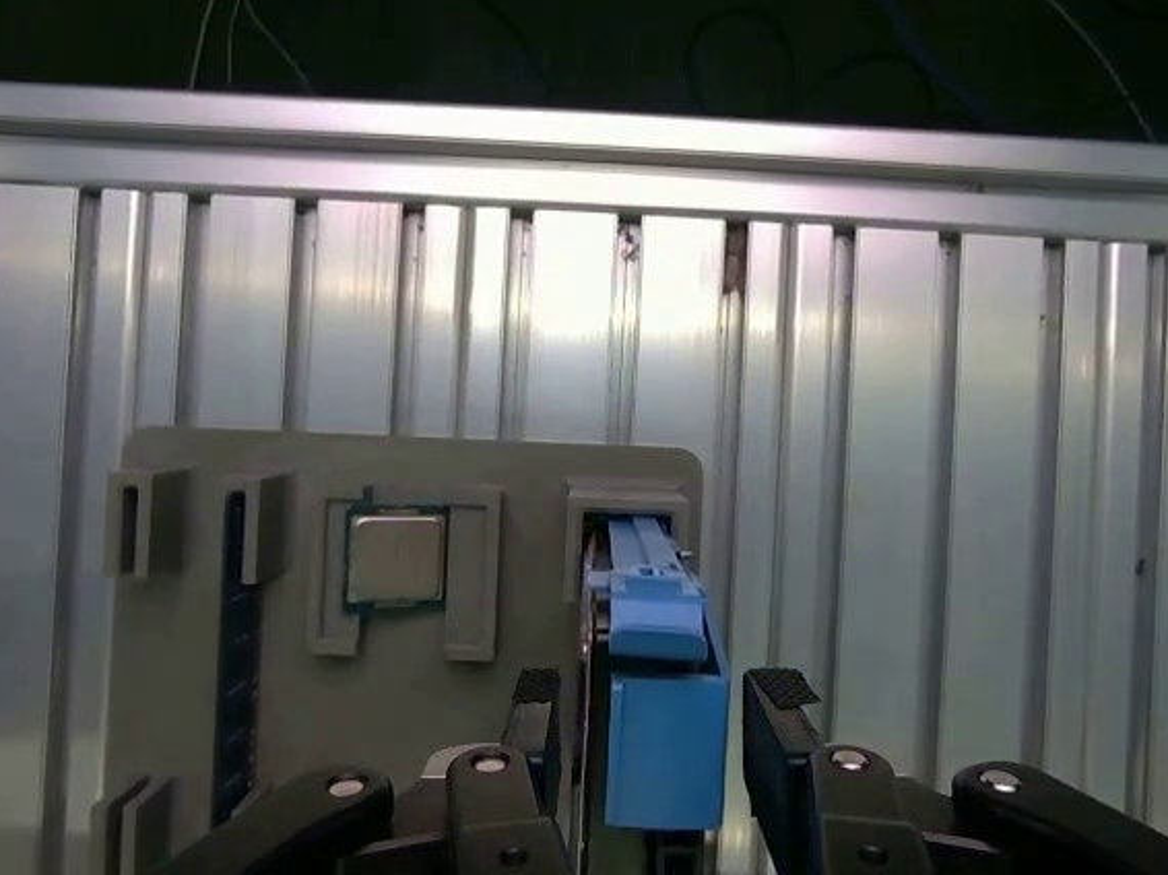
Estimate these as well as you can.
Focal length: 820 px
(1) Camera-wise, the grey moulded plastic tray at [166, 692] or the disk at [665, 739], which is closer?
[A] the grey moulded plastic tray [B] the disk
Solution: [B] the disk
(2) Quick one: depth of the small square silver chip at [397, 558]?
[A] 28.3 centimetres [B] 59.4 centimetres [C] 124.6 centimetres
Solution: [A] 28.3 centimetres
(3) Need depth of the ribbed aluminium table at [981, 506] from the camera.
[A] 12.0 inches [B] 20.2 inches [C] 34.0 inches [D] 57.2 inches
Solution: [A] 12.0 inches
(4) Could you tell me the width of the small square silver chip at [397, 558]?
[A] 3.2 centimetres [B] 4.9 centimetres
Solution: [A] 3.2 centimetres
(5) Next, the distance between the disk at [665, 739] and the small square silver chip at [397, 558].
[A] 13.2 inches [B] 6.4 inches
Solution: [B] 6.4 inches
